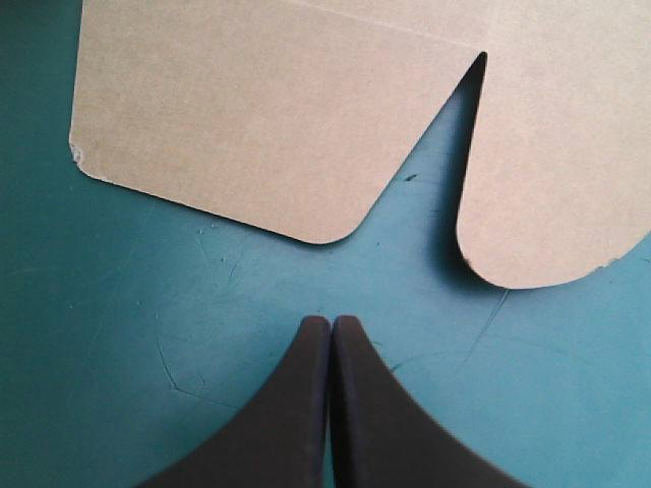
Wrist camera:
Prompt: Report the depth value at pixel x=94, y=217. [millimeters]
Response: 200 mm.

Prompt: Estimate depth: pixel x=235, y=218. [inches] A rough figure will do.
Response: 8 in.

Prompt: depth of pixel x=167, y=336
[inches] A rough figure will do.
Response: 8 in.

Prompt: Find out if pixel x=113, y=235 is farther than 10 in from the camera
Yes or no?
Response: No.

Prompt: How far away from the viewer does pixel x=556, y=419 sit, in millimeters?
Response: 193 mm.

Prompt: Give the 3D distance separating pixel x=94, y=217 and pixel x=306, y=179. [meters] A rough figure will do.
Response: 0.09 m.

